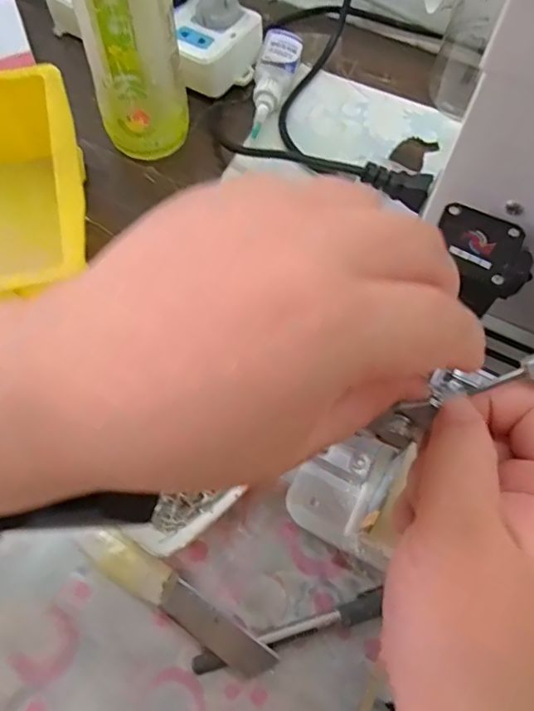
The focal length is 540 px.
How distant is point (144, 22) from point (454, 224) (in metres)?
0.234

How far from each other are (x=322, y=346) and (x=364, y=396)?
0.040m

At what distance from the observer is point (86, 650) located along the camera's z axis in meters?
0.283

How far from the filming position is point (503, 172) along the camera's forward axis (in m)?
0.268

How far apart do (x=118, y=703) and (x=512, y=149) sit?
334 mm

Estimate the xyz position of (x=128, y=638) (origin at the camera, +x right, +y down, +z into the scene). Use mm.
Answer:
(-72, 148, 282)

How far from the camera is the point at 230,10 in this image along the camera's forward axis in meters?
0.438

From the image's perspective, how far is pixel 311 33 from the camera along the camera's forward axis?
49.7cm

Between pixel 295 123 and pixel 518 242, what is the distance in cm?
25.0

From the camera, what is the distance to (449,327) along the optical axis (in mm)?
136

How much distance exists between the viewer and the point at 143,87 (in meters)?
0.376

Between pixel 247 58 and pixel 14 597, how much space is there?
0.429 metres

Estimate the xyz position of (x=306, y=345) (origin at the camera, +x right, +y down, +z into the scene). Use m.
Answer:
(0.009, -0.002, 0.117)

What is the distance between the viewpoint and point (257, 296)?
12.0cm

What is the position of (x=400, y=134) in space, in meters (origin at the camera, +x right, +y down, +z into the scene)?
(0.110, -0.182, 0.446)

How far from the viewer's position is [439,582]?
15.5 centimetres

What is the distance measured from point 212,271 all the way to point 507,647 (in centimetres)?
12.6

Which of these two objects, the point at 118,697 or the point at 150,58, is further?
the point at 150,58

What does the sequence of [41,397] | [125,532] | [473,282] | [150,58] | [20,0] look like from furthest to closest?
1. [20,0]
2. [150,58]
3. [125,532]
4. [473,282]
5. [41,397]

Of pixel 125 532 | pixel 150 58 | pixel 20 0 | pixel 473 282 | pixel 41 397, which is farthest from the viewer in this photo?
pixel 20 0

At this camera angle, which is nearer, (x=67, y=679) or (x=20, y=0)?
(x=67, y=679)

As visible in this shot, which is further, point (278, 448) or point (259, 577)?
point (259, 577)

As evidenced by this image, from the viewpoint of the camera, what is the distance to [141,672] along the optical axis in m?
0.276
